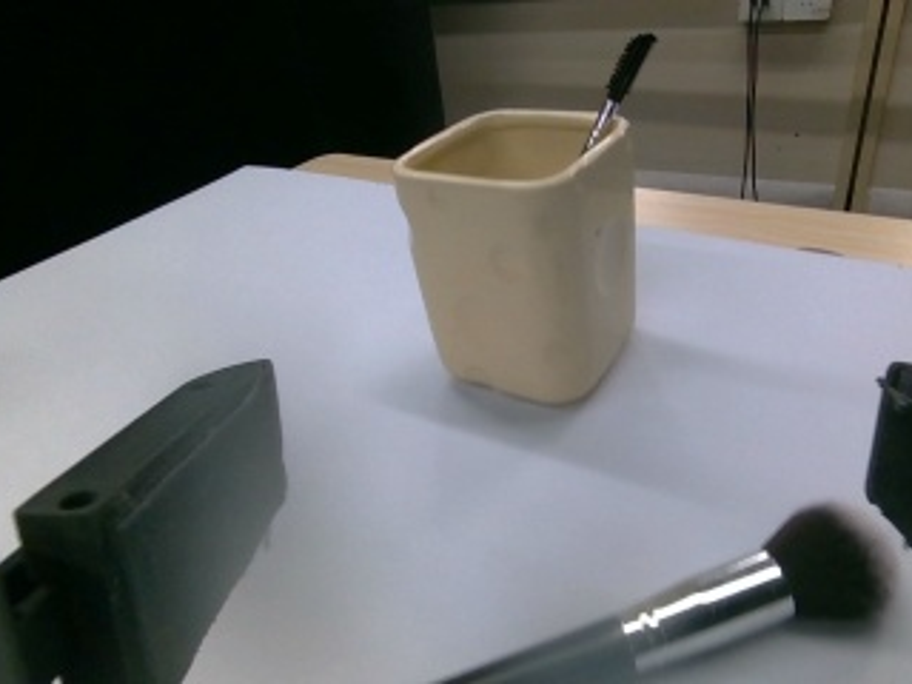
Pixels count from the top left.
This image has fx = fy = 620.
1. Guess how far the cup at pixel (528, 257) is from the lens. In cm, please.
22.9cm
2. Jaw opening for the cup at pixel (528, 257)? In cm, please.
9.7cm
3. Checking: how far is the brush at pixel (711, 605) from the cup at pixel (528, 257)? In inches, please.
5.1in
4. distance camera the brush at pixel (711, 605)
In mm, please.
181mm
